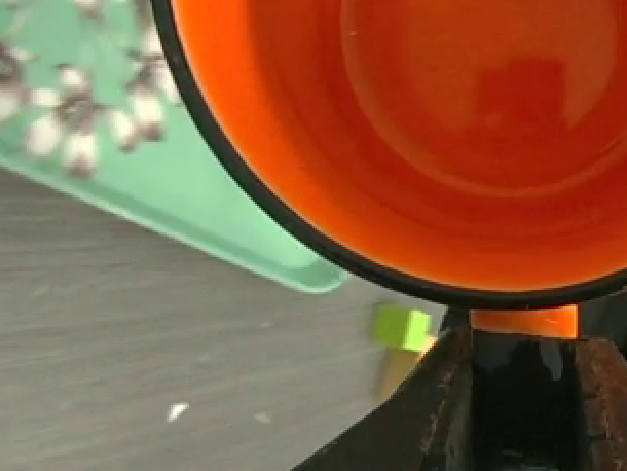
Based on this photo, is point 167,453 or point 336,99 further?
point 167,453

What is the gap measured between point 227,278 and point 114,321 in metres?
0.068

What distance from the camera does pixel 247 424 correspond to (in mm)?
479

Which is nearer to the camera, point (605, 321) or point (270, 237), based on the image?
point (605, 321)

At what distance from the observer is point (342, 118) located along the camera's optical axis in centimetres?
16.0

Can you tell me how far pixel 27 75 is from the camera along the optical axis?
349 millimetres

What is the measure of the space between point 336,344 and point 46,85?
24.2 centimetres

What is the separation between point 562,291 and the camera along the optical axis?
4.78 inches

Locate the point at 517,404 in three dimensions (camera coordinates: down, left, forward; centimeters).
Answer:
(2.5, -3.0, 12.9)

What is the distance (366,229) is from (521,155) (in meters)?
0.044

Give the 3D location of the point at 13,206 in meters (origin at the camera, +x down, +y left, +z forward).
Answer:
(-0.010, 0.104, 0.355)

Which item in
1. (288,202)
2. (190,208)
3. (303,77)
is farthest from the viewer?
(190,208)

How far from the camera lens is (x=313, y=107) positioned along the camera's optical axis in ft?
0.501

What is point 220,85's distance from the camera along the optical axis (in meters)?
0.126

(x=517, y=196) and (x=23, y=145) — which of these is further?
(x=23, y=145)

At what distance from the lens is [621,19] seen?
15.2 centimetres

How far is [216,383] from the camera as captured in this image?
45.6 centimetres

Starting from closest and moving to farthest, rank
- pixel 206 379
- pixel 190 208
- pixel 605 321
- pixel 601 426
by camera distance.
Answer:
pixel 601 426 → pixel 605 321 → pixel 190 208 → pixel 206 379

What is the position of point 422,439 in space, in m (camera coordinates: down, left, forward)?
(0.021, -0.011, 0.093)

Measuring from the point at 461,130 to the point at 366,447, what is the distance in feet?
0.287

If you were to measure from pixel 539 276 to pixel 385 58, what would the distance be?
0.059 metres

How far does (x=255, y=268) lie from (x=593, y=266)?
12.68 inches

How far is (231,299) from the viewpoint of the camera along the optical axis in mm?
458
